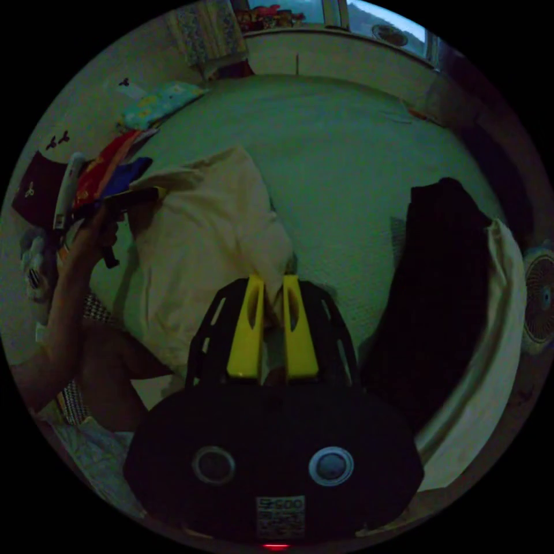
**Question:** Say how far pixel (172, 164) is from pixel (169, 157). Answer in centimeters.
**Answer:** 12.7 centimeters

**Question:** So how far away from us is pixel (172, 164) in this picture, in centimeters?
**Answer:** 50.3 centimeters

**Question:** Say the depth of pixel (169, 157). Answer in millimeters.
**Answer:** 536 millimeters

